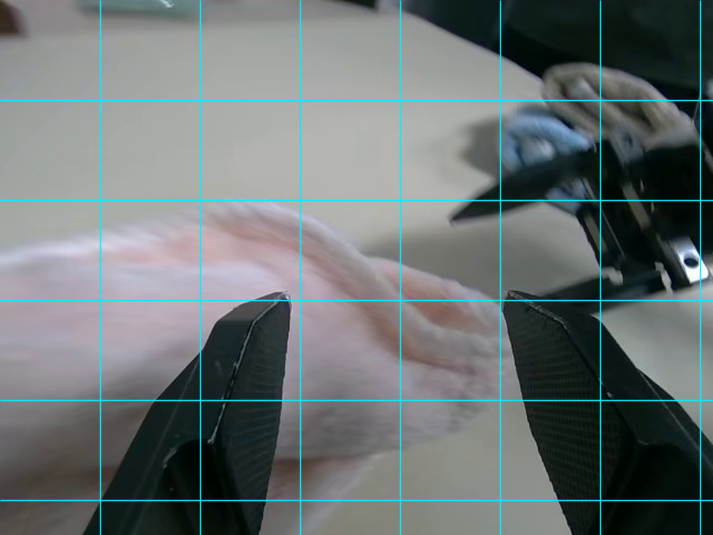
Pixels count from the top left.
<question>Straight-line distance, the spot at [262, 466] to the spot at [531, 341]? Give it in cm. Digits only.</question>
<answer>5.8</answer>
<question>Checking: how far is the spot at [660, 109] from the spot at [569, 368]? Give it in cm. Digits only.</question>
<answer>36.9</answer>
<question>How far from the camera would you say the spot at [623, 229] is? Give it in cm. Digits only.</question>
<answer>19.5</answer>
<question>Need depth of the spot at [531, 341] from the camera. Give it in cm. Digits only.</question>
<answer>9.1</answer>
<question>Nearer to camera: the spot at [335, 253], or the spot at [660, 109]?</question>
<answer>spot at [335, 253]</answer>
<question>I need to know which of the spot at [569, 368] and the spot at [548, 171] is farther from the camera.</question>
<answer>spot at [548, 171]</answer>
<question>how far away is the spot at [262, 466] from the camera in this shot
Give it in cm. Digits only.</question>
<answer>7.7</answer>
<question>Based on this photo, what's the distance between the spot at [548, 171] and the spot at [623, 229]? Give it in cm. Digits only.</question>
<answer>4.2</answer>
